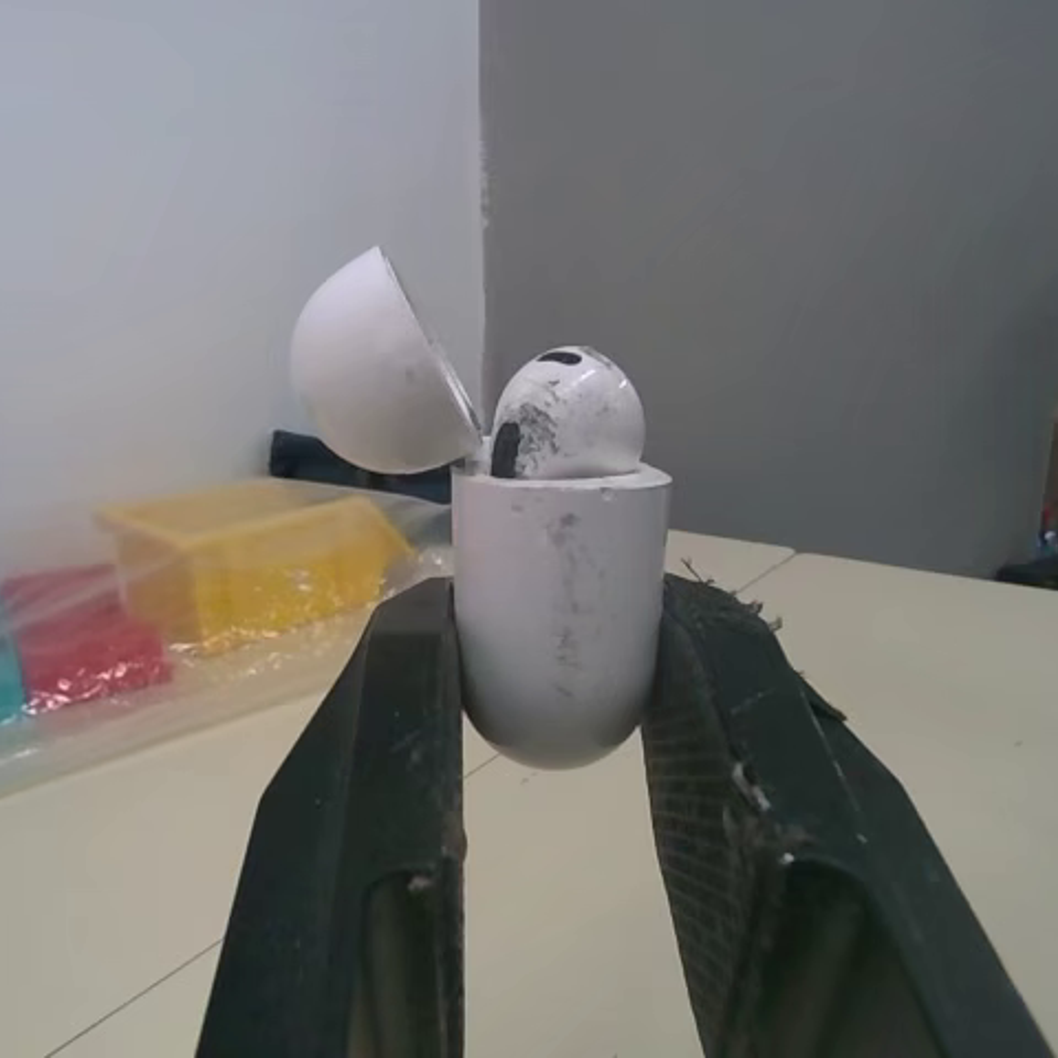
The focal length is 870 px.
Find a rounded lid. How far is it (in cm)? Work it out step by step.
Position in the image: (384, 397)
Opposite edges: (318, 288), (425, 468)
Size in the image = √((425 - 318)² + (468 - 288)²) = 209 px
Physical size ≈ 2.0 cm
Distance = focal length · physical size / size in the image = 870 · 2.0 / 209 = 8.3 cm
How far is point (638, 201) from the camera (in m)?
0.868
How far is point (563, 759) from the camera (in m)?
0.083
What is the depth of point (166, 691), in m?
0.438
